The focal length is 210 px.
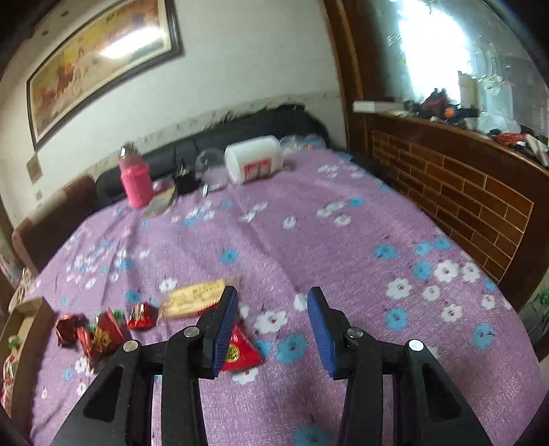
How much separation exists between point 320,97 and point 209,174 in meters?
1.442

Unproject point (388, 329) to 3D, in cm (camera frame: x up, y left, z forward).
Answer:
(-7.4, -9.4, 13.8)

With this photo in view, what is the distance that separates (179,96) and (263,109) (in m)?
0.670

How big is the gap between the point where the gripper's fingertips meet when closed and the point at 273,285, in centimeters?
7.3

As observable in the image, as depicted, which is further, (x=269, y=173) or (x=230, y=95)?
(x=230, y=95)

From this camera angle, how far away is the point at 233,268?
23.4 centimetres

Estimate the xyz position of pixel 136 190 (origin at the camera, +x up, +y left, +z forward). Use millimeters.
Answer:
(122, 358, 465)

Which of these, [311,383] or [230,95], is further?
[230,95]

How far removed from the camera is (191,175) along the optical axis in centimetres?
47.3

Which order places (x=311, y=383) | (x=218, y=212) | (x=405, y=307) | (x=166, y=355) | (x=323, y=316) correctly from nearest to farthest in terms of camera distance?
(x=166, y=355), (x=323, y=316), (x=311, y=383), (x=405, y=307), (x=218, y=212)

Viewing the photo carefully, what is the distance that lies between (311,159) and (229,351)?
0.463 m

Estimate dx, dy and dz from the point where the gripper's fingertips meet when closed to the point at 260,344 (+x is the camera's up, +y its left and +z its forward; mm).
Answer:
(-50, 10, 24)

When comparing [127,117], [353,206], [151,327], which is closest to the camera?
[151,327]

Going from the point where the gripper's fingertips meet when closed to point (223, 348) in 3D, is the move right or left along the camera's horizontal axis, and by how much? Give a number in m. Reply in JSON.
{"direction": "left", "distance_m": 0.022}

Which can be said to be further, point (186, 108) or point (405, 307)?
point (186, 108)

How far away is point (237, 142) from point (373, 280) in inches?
53.30

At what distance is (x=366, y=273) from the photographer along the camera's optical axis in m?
0.190

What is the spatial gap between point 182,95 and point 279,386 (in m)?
1.770

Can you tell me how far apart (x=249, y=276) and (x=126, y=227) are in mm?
370

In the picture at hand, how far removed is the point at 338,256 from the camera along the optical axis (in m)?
0.215

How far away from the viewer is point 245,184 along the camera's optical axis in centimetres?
43.9

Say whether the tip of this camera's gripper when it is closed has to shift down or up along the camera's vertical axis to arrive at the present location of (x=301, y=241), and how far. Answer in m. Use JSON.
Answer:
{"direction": "up", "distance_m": 0.031}

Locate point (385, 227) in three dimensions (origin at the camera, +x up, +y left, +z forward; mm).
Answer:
(11, -138, 230)

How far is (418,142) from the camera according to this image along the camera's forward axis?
2.141 ft

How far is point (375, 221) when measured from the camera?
243 millimetres

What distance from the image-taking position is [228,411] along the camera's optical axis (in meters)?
0.109

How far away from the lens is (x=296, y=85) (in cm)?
132.9
